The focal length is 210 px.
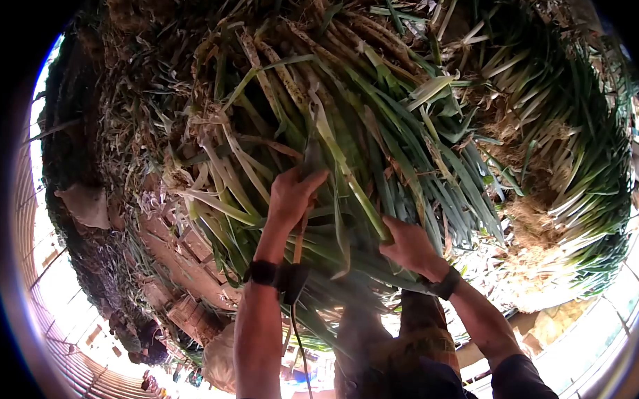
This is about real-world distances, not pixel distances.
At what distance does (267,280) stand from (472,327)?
376 millimetres

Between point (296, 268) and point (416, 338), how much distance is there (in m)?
0.484

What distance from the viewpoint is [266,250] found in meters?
0.315

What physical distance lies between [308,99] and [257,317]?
0.493 meters

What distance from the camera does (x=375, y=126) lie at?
0.473m

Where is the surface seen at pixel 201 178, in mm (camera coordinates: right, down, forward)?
(-363, -64, 577)

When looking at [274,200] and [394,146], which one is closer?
[274,200]

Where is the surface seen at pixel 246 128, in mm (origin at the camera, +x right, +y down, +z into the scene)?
(-218, -207, 578)

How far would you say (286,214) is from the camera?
0.334 meters

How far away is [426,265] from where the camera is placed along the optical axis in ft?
1.062

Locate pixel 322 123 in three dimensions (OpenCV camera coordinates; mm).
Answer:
(5, -174, 472)

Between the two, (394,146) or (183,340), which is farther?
(183,340)

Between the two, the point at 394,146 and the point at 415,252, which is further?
the point at 394,146

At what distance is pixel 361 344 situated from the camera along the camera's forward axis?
0.565m

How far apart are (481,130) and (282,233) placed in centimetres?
96.7

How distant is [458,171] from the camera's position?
0.458m

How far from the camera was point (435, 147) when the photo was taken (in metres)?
0.434

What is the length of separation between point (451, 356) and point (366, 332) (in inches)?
11.69

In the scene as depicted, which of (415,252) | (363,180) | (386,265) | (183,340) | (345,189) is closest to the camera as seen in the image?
(415,252)

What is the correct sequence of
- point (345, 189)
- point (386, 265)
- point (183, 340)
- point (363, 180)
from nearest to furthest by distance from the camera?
1. point (345, 189)
2. point (363, 180)
3. point (386, 265)
4. point (183, 340)

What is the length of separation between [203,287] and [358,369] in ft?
5.385

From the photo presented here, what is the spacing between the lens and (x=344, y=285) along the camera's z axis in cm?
60.6

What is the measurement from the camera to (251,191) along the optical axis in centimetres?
61.4
